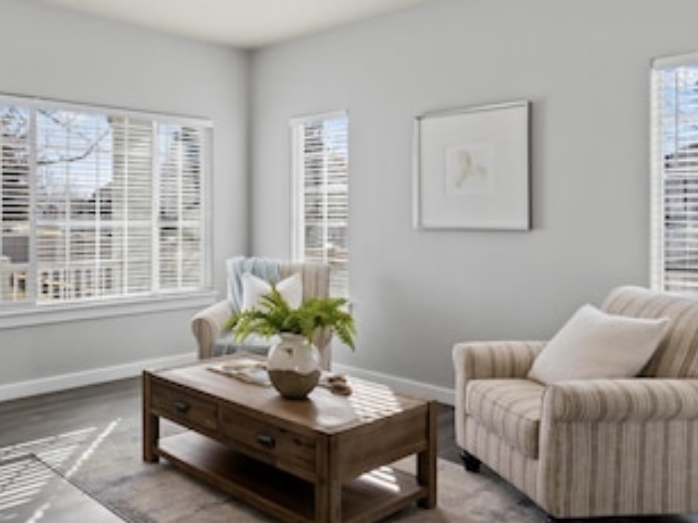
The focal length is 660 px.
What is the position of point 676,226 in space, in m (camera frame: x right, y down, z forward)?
(1.62, -0.20, 3.83)

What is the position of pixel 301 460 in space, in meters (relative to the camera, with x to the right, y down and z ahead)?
(-0.20, 0.75, 2.57)

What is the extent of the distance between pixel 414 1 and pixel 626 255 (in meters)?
2.10

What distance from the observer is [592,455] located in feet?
9.19

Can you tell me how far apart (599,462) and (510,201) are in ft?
6.12

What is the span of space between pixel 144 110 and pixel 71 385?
2.13 m

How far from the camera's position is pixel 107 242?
472 centimetres

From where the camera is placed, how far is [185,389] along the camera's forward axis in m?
3.01

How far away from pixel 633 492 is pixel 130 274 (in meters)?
3.50

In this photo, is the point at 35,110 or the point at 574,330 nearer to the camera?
the point at 574,330

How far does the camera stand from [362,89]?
496cm

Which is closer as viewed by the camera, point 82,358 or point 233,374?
point 233,374

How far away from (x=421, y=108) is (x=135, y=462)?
2958 millimetres

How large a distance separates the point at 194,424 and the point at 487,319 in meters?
2.16

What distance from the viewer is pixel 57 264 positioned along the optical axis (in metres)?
4.37

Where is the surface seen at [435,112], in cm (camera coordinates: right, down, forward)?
(54, -101, 459)

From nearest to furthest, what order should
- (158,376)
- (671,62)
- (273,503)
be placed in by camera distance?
(273,503)
(158,376)
(671,62)

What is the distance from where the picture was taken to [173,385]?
3.07 metres

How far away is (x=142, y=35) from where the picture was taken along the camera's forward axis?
4785 millimetres

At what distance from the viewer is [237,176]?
5.64 meters

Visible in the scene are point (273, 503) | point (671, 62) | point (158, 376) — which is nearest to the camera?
point (273, 503)

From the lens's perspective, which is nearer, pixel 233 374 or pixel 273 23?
pixel 233 374

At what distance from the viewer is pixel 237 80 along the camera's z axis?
5.58 m
